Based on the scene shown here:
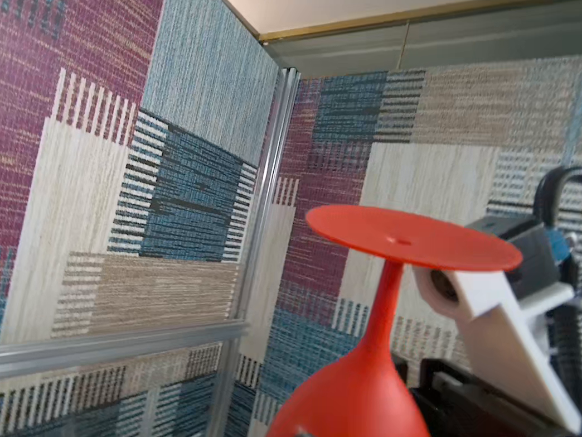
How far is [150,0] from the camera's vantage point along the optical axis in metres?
0.526

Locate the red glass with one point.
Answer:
[352, 427]

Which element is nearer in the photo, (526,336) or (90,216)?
(526,336)

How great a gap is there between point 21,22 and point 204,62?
0.333 metres

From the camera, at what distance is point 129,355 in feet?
1.813

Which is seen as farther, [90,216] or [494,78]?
[494,78]

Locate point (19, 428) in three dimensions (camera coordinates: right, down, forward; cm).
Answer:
(-38.3, 28.4, 44.2)

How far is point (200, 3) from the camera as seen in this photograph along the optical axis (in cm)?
62.6

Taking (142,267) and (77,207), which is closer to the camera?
(77,207)

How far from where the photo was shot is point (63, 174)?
17.34 inches

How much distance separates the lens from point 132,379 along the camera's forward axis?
2.100 ft

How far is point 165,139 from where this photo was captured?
1.965ft

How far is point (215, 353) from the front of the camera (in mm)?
886

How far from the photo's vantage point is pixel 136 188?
56.0 cm

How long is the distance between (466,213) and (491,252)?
63.9 centimetres

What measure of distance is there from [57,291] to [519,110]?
30.76 inches

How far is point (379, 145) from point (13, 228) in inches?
27.08

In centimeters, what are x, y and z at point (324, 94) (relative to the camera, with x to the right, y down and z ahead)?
(6.2, -25.9, 90.9)
